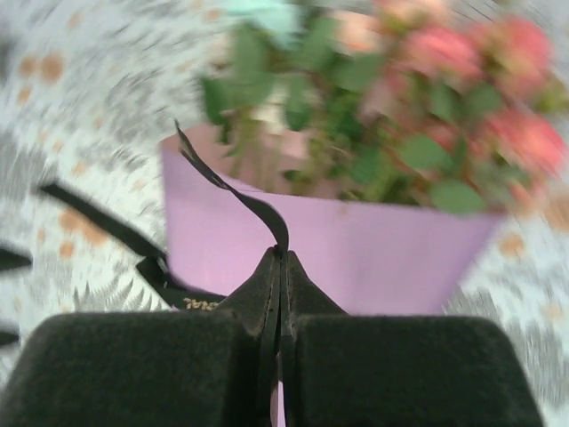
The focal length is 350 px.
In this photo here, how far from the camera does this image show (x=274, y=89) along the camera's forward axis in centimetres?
32.7

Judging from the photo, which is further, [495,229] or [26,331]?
[26,331]

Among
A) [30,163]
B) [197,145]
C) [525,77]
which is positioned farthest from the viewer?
[30,163]

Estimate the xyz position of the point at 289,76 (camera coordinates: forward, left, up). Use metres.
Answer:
(0.324, -0.003, 0.126)

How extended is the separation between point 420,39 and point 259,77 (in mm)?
142

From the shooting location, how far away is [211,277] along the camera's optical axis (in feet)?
1.115

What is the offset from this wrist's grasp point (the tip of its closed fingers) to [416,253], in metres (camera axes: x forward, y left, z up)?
(0.156, -0.116, -0.017)

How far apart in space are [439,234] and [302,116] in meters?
0.164

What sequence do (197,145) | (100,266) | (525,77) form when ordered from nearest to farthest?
(525,77) → (197,145) → (100,266)

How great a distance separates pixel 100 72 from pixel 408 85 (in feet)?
1.232

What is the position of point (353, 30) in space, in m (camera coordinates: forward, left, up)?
(0.302, -0.058, 0.158)

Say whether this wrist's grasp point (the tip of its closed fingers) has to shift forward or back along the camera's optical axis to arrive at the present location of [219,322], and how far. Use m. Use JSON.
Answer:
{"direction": "back", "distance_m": 0.115}

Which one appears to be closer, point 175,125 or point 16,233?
point 175,125

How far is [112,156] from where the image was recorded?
1.419 feet

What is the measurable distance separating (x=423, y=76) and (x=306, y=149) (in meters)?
0.126

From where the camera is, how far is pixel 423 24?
0.975ft

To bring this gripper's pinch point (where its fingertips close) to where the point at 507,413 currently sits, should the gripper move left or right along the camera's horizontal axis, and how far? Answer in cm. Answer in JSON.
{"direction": "right", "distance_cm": 2.0}

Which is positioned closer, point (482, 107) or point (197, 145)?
point (482, 107)

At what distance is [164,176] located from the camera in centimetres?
35.6

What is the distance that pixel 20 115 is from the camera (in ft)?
1.545

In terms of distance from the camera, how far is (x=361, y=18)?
0.305 metres

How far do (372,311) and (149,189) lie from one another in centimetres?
28.7

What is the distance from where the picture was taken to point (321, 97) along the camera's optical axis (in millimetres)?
333

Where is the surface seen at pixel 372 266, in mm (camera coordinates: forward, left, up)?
(312, -76, -48)

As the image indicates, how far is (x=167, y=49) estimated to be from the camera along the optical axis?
0.417 meters

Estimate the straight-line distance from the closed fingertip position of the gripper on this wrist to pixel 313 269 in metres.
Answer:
0.177

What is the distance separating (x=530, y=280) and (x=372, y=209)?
162 mm
